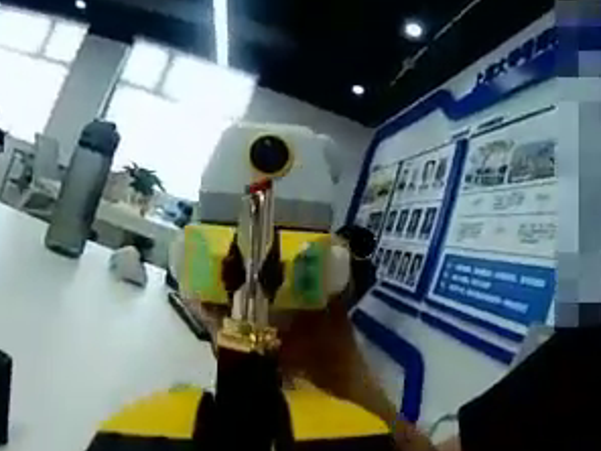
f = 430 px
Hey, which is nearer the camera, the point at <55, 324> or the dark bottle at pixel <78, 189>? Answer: The closer one is the point at <55, 324>.
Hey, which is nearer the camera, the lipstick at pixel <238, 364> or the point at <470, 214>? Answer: The closer one is the lipstick at pixel <238, 364>.
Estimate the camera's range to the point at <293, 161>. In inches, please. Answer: Around 9.9in.
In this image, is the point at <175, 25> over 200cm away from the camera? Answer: Yes.
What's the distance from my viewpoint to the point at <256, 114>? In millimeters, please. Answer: Its depth is about 4644mm.
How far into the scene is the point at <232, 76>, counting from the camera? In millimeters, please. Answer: About 4656mm.
